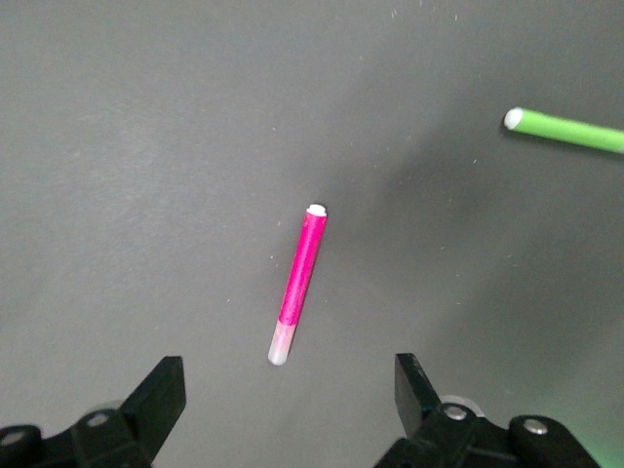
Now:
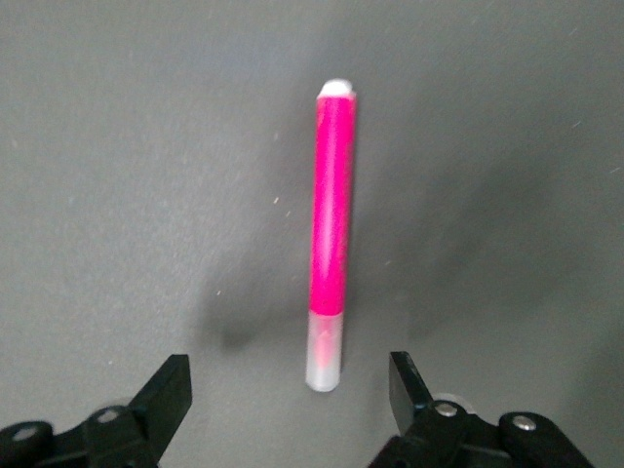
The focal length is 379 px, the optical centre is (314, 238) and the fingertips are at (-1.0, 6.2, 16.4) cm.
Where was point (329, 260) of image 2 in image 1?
[293, 298]
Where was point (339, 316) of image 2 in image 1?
[294, 326]
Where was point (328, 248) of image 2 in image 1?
[294, 292]
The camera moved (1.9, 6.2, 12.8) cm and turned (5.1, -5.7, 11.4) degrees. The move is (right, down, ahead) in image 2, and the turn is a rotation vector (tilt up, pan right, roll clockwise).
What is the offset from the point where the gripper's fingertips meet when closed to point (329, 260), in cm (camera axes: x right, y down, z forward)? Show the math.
Same point in image 1: (293, 298)
Lens distortion: small
Corrected for the turn = (293, 298) rotated by (-5.1, 5.7, -11.4) degrees = (346, 332)
Parallax in y = 332 - 260 = 72 px
Pixels from centre = 332 - 238 = 94 px
Depth = (focal length * move down - pixels from centre * move ahead) / parallax = (379 * 6.2 - 94 * 12.8) / 72 = (2349.8 - 1203.2) / 72 = 1146.6 / 72 = 15.9 cm
Right of the camera = (x - centre x) * depth / focal length = (329 - 314) * 15.9 / 379 = 0.6 cm
Down from the camera = (y - centre y) * depth / focal length = (260 - 238) * 15.9 / 379 = 0.9 cm
From the fingertips = (right, down, depth) - fingertips = (0.6, 0.9, 15.9) - (-1.0, 6.2, 16.4) = (1.6, -5.3, -0.5) cm
Would closing now pinch that exact spot? no
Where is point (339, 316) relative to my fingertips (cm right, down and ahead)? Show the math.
Same point in image 1: (294, 326)
Lens distortion: small
Corrected for the turn = (294, 326) rotated by (-5.1, 5.7, -11.4) degrees = (353, 361)
Parallax in y = 361 - 316 = 45 px
Pixels from centre = 361 - 238 = 123 px
Depth = (focal length * move down - pixels from centre * move ahead) / parallax = (379 * 6.2 - 123 * 12.8) / 45 = (2349.8 - 1574.4) / 45 = 775.4 / 45 = 17.2 cm
Right of the camera = (x - centre x) * depth / focal length = (339 - 314) * 17.2 / 379 = 1.1 cm
Down from the camera = (y - centre y) * depth / focal length = (316 - 238) * 17.2 / 379 = 3.5 cm
From the fingertips = (right, down, depth) - fingertips = (1.1, 3.5, 17.2) - (-1.0, 6.2, 16.4) = (2.1, -2.7, 0.8) cm
Would closing now pinch that exact spot? no
